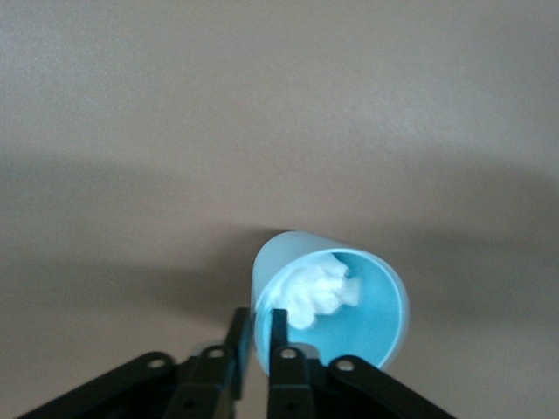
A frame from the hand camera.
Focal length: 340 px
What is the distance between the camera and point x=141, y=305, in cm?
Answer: Approximately 23.4 centimetres
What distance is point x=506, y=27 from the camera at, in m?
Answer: Approximately 0.233 metres
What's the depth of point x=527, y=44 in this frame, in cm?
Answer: Approximately 23.7 centimetres
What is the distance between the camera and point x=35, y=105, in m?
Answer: Approximately 0.204 metres
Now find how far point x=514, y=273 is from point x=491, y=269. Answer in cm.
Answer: Approximately 2.2 centimetres
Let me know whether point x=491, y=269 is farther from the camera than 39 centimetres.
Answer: No
